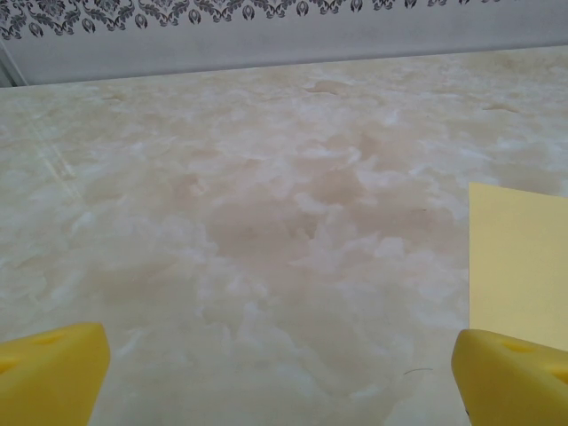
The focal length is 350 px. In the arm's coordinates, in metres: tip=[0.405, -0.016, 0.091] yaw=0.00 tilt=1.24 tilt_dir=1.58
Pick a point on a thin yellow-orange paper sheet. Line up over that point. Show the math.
Thin yellow-orange paper sheet: at (517, 226)
Spot straight below the gripper: (282, 423)
Offset right in the picture ≈ 0.146 m
Offset up in the picture ≈ 0.105 m
Picture right, in the arm's axes = (cos(yaw), sin(yaw)) = (cos(0.00), sin(0.00)) = (1.000, 0.000)
Picture up, in the arm's axes = (-sin(yaw), cos(yaw)) = (0.000, 1.000)
Move = offset right · picture right + offset up · picture up = 0.146 · (1.000, 0.000) + 0.105 · (0.000, 1.000) = (0.146, 0.105) m
Target = tip + move = (0.405, -0.016) + (0.146, 0.105) = (0.551, 0.089) m
Length of the move = √(0.146² + 0.105²) = 0.180 m
Lined up already (within 0.02 m)? 0.180 ≥ 0.02, so no
